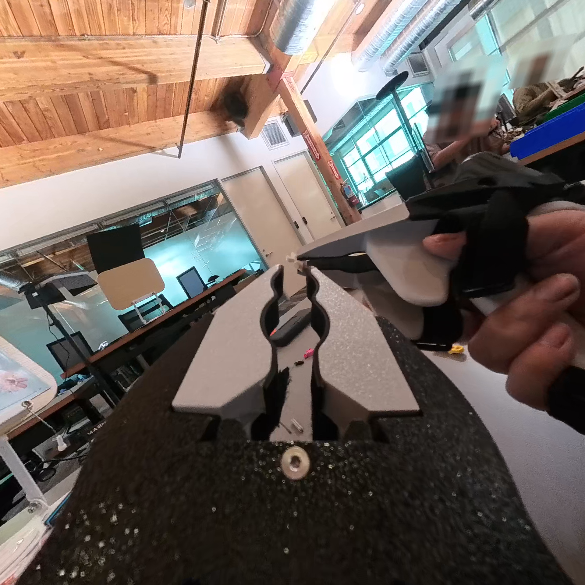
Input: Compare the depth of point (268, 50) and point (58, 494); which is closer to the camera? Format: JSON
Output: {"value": "point (58, 494)"}
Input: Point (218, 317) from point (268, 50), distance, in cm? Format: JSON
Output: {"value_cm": 460}
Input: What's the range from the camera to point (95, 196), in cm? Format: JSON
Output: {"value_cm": 328}
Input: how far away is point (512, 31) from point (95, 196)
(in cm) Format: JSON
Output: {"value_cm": 767}
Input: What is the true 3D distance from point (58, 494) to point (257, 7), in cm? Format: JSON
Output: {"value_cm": 450}
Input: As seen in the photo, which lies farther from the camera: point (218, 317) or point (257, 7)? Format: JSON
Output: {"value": "point (257, 7)"}
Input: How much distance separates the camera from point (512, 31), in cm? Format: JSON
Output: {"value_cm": 453}
